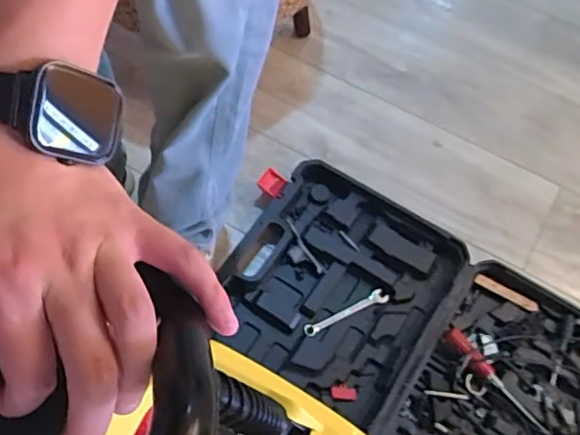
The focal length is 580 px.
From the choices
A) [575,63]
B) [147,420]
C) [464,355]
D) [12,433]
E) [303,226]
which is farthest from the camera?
[575,63]

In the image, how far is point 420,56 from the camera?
4.178 feet

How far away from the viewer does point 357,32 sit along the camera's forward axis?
1317 mm

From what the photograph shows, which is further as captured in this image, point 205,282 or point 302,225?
point 302,225

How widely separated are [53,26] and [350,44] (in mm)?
1100

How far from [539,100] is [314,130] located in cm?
45.7

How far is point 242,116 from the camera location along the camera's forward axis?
0.753 metres

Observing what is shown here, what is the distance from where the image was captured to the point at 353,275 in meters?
0.985

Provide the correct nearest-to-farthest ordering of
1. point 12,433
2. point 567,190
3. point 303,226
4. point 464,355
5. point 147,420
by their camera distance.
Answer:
point 12,433 → point 147,420 → point 464,355 → point 303,226 → point 567,190

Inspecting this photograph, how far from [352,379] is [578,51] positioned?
2.880ft

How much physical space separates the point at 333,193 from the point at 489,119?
37.5 cm

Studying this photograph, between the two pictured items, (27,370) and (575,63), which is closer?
(27,370)

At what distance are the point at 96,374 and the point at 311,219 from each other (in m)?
0.834

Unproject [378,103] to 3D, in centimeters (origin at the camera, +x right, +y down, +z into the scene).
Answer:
(16.7, -22.1, 118.4)

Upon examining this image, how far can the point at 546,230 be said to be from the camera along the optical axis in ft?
3.554

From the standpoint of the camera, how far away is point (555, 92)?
1246mm

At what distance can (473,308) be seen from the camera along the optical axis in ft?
3.282

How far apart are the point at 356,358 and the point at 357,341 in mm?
29

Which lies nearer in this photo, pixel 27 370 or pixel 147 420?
pixel 27 370

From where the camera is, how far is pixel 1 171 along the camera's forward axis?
23.0 cm

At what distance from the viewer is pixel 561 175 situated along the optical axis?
1.169 m

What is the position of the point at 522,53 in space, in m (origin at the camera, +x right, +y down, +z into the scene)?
(0.470, -0.333, 1.290)

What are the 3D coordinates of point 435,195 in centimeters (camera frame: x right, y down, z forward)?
(25.8, -3.6, 109.7)
